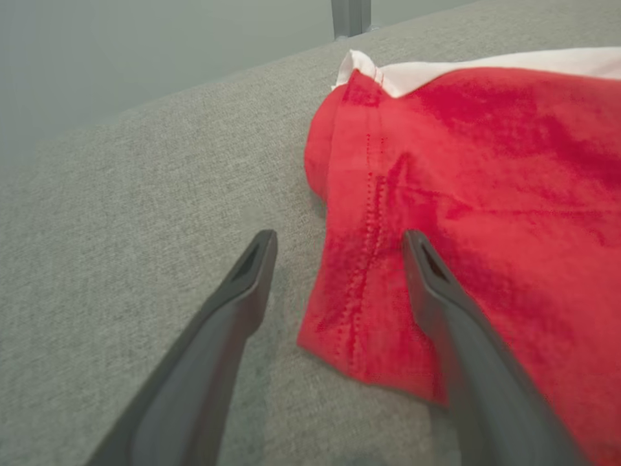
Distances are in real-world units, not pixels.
Q: Measure the straight-line distance from pixel column 275, row 228 to pixel column 428, row 422. Answer in a sentence.
A: The straight-line distance between pixel column 275, row 228 and pixel column 428, row 422 is 0.084 m.
Q: Depth estimate for pixel column 275, row 228, please. Answer in a sentence.
A: Pixel column 275, row 228 lies at roughly 0.129 m from the camera.
Q: Let me check the distance from pixel column 297, row 158 to pixel column 87, row 94. Answer in a sentence.
A: Between pixel column 297, row 158 and pixel column 87, row 94, the distance is 0.449 m.
Q: From pixel column 140, row 371, how far is pixel column 101, row 40? Answer in a sentence.
A: The distance separating pixel column 140, row 371 and pixel column 101, row 40 is roughly 0.471 m.
Q: Pixel column 87, row 94 and pixel column 428, row 422: which one is nearer to the camera? Answer in a sentence.
A: Comparing pixel column 87, row 94 and pixel column 428, row 422, the smaller distance from the camera belongs to pixel column 428, row 422.
Q: Of the two, pixel column 101, row 40 and pixel column 148, row 260, which one is farther back? Answer in a sentence.
A: Ranking pixel column 101, row 40 and pixel column 148, row 260 by depth, the farther comes out as pixel column 101, row 40.
Q: So how far away from us is pixel column 140, row 371 in this picture? Answer in a sentence.
A: In this image, the depth of pixel column 140, row 371 is roughly 0.104 m.
